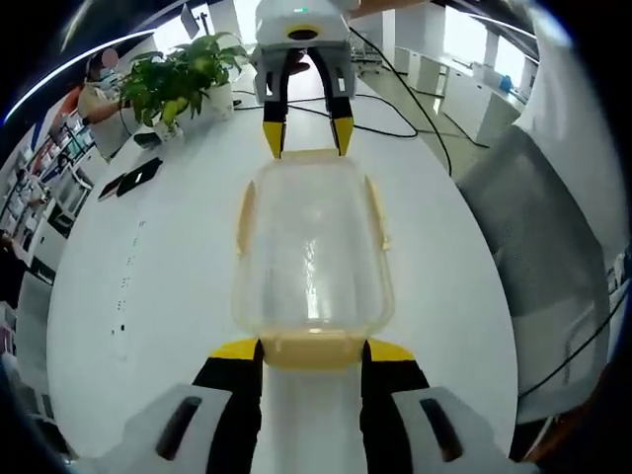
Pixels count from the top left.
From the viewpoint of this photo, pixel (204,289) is 240 mm away.
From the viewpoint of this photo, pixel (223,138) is 428 mm away.
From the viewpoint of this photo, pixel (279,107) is 171 mm away.
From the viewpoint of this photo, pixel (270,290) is 198 mm away.
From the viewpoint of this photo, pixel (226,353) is 87 mm away.
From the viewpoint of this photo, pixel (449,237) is 251 mm away.
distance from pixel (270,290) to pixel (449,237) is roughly 249 mm
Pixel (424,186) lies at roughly 302 mm from the camera.
